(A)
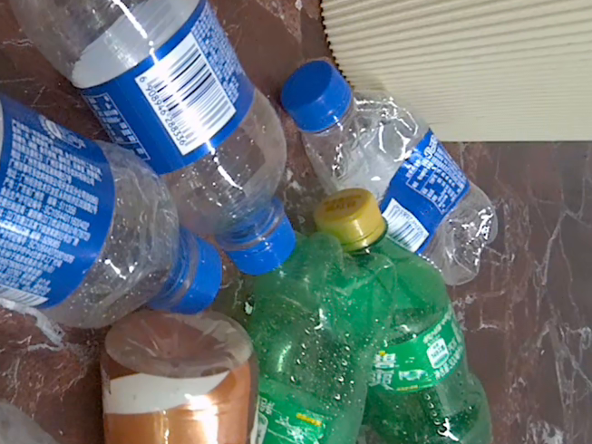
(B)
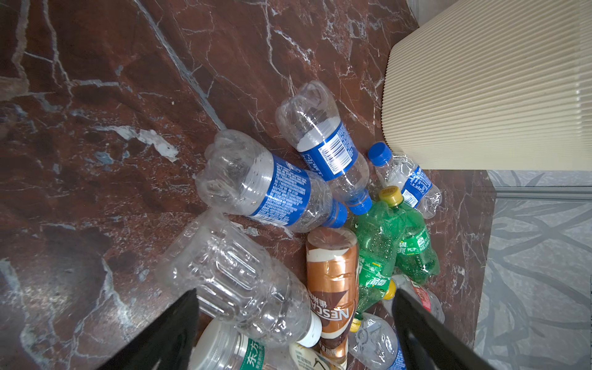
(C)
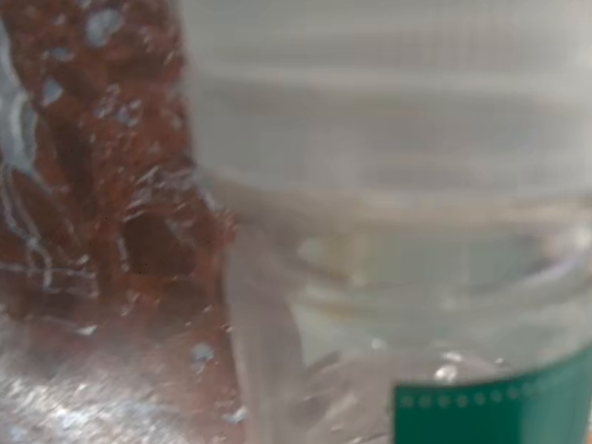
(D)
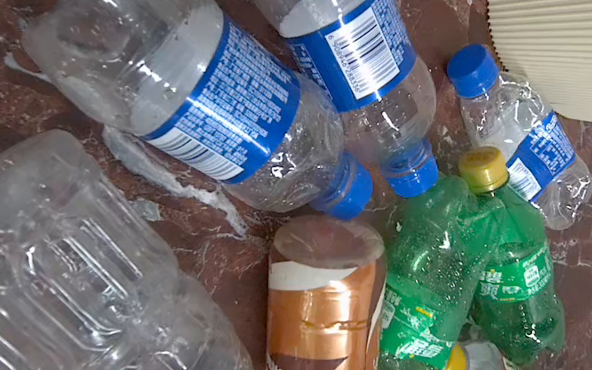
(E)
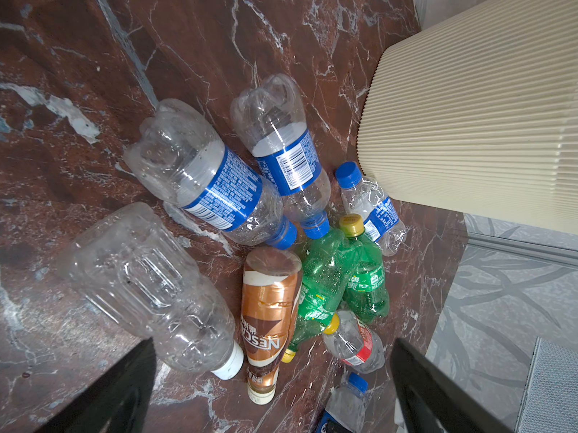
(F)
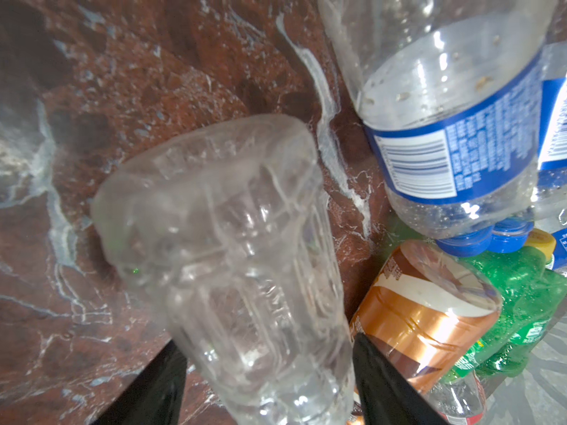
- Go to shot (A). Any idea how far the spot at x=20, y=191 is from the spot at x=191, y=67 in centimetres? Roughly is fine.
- 8 centimetres
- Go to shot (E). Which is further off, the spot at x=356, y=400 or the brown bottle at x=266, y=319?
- the spot at x=356, y=400
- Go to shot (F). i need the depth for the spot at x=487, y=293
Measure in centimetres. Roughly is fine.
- 14 centimetres
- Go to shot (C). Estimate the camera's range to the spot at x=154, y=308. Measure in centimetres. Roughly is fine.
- 15 centimetres
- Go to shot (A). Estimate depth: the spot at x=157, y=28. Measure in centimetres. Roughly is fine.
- 19 centimetres
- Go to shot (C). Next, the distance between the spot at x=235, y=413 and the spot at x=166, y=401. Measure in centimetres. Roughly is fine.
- 2 centimetres
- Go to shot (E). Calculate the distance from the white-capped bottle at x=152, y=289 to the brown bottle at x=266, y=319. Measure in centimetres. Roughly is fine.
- 11 centimetres
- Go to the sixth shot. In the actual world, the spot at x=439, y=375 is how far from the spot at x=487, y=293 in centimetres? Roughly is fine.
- 5 centimetres
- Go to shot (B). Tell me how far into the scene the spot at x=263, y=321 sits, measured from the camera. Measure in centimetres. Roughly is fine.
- 16 centimetres
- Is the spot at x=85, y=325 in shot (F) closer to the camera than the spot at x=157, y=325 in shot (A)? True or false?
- true
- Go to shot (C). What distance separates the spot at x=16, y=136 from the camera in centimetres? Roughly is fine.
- 14 centimetres
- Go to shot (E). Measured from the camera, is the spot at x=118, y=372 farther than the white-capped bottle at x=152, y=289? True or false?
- false
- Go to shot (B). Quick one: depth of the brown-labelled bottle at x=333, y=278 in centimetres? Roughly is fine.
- 21 centimetres
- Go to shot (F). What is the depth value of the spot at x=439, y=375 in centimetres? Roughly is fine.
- 14 centimetres
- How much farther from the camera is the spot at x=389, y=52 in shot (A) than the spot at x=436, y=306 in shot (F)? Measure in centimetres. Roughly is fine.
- 23 centimetres
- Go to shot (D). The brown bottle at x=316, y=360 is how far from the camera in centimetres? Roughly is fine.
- 24 centimetres
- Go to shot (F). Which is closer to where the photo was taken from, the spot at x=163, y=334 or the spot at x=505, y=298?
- the spot at x=163, y=334
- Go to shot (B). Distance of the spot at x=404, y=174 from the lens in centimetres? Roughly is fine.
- 33 centimetres
